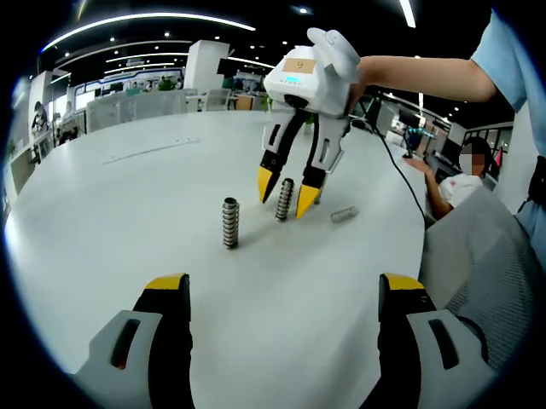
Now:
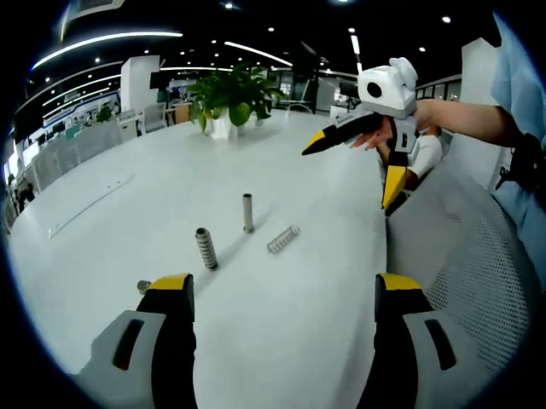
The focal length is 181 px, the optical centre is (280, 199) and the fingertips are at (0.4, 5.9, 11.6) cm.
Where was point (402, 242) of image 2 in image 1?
[434, 257]
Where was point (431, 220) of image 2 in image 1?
[460, 235]
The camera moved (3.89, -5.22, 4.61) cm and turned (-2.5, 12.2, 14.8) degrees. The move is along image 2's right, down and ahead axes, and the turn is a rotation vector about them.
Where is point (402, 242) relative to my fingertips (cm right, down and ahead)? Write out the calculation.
Same point in image 1: (434, 257)
Lens distortion: too large to triangulate
Estimated depth ≈ 22.5 cm
Right of the camera ≈ 18.6 cm
Down from the camera ≈ 6.6 cm
Offset = (right, down, depth) - fingertips = (18.6, 6.6, 22.5) - (0.4, 5.9, 11.6) = (18.2, 0.7, 10.9) cm
Between the fingers? no
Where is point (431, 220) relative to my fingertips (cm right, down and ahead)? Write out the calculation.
Same point in image 1: (460, 235)
Lens distortion: too large to triangulate
Estimated depth ≈ 18.8 cm
Right of the camera ≈ 21.3 cm
Down from the camera ≈ 3.0 cm
Offset = (right, down, depth) - fingertips = (21.3, 3.0, 18.8) - (0.4, 5.9, 11.6) = (20.9, -2.9, 7.2) cm
Between the fingers? no
